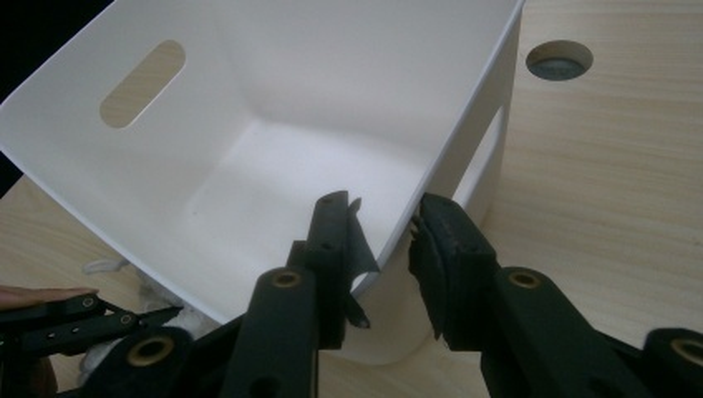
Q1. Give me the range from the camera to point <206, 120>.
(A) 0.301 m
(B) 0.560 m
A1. A

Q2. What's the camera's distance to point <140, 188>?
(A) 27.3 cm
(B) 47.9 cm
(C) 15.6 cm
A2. A

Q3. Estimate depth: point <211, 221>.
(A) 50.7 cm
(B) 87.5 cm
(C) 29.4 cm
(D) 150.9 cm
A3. C

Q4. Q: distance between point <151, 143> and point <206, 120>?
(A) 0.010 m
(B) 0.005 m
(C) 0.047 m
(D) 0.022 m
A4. C

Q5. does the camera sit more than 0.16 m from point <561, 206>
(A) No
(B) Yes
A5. B

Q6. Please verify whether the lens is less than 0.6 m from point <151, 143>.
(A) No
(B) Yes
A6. B

